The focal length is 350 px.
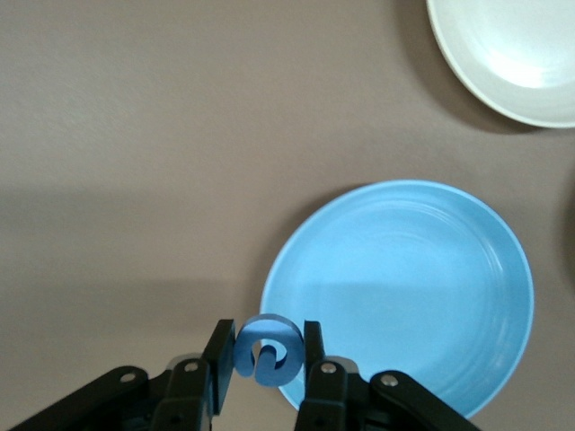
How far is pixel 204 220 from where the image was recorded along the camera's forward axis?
0.25 m

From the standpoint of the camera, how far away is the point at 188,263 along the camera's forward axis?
25.4 cm

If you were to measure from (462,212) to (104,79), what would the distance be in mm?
262

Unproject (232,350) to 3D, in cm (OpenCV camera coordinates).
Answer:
(-2.6, 5.8, 15.4)

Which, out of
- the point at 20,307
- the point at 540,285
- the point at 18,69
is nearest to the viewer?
the point at 18,69

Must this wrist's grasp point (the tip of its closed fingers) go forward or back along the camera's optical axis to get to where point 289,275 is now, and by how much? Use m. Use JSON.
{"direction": "forward", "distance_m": 0.085}

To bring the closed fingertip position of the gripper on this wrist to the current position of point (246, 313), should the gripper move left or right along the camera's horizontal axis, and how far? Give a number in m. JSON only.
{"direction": "left", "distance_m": 0.023}

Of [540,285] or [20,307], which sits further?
[540,285]

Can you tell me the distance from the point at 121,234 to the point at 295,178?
0.427ft

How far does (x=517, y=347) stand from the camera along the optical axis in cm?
25.6

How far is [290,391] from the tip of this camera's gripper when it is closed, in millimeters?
105

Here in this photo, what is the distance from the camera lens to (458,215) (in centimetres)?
25.0

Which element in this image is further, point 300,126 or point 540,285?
point 540,285

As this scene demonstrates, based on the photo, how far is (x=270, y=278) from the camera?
232 millimetres

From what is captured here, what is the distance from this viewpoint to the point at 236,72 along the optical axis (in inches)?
9.30

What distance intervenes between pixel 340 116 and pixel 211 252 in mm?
135

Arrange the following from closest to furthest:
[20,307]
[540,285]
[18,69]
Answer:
[18,69]
[20,307]
[540,285]

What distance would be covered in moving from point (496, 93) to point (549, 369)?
0.765 ft

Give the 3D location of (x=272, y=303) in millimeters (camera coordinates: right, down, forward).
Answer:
(-12, 59, 244)

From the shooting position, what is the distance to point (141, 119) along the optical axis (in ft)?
0.78

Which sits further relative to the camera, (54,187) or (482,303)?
(482,303)

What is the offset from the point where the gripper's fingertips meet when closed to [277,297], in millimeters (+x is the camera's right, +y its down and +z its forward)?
(1, -7, 82)

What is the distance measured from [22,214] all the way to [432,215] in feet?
0.95

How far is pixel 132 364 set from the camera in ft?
0.86

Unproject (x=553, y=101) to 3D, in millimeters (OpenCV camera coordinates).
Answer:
(185, -82, 242)

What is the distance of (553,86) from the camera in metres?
0.25

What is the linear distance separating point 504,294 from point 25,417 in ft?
1.23
